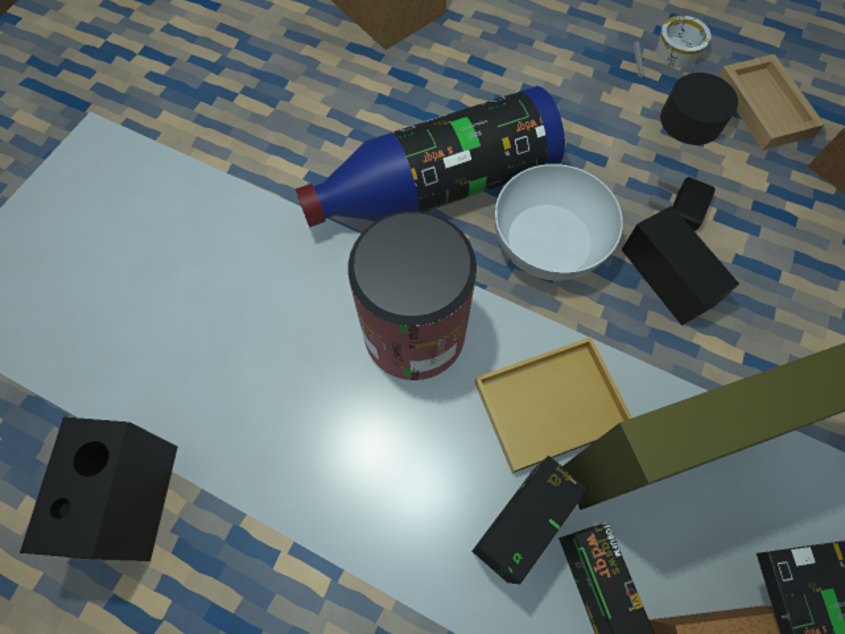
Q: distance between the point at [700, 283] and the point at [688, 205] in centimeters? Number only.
8.6

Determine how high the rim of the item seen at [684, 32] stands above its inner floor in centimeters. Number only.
1.8

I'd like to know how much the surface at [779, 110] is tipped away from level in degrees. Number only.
0

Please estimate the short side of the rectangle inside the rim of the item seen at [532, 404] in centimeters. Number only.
6.2

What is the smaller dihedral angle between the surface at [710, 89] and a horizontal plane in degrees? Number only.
0

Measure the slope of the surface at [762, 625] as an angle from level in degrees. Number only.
0

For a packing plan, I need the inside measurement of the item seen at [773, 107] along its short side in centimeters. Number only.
3.6

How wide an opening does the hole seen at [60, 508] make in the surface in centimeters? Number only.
1.1

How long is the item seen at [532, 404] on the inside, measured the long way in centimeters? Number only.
8.3

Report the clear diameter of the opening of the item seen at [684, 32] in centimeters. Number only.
3.5

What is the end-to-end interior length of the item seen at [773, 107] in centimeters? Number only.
6.9

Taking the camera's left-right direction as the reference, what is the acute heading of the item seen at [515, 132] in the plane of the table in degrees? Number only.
22

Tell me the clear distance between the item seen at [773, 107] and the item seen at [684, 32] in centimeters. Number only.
2.3

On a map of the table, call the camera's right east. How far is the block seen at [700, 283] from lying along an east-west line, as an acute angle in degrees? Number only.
61

